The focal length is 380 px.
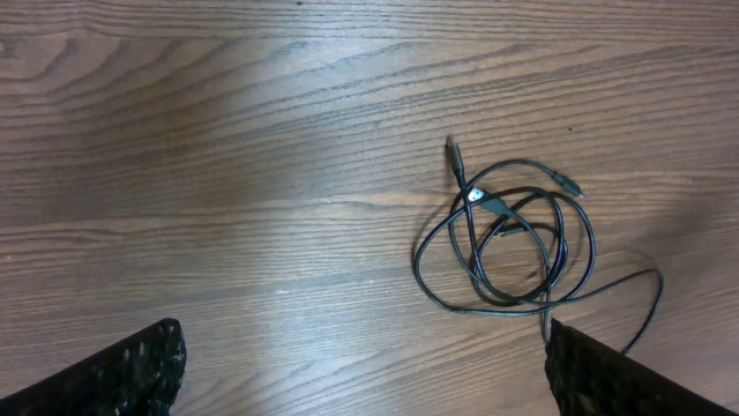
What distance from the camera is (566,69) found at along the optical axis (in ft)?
1.07

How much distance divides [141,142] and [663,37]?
17.76 inches

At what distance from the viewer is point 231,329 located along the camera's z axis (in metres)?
0.33

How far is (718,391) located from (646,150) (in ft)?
1.41

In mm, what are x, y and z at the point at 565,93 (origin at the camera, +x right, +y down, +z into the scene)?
(174, -104, 334)

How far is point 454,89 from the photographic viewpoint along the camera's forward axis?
0.31 m

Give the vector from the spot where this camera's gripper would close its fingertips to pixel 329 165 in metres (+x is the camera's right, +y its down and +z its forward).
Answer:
(-0.032, -0.068, 0.208)

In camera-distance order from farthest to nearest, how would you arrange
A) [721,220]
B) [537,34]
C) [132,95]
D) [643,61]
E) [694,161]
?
[721,220] → [694,161] → [643,61] → [537,34] → [132,95]

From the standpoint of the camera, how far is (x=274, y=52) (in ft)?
0.88

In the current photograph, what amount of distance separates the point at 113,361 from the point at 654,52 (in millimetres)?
448

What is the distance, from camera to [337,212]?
317 mm

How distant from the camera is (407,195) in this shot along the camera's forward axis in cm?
32.8

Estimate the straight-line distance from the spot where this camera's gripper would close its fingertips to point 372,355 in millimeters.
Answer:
299

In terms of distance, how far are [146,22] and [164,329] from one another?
0.790ft

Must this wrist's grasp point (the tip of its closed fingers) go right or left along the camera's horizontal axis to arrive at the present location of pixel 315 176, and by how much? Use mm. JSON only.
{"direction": "left", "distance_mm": 43}

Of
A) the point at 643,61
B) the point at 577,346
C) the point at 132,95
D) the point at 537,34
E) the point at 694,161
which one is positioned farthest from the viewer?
the point at 694,161

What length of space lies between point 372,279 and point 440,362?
13.2 cm

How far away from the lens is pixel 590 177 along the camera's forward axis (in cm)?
36.9

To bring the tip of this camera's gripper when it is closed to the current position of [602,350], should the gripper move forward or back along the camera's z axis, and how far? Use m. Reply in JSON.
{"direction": "back", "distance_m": 0.019}

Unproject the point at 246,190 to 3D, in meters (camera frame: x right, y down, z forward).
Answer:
(-0.097, -0.015, 0.294)

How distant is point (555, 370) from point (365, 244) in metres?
0.25

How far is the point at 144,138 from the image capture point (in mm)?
265

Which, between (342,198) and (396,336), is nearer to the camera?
(342,198)

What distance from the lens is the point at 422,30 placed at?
11.34 inches

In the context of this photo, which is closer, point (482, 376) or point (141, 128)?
point (141, 128)

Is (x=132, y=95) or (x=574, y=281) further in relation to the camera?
(x=574, y=281)

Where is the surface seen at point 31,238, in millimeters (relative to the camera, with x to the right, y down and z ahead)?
(-244, 22, 268)
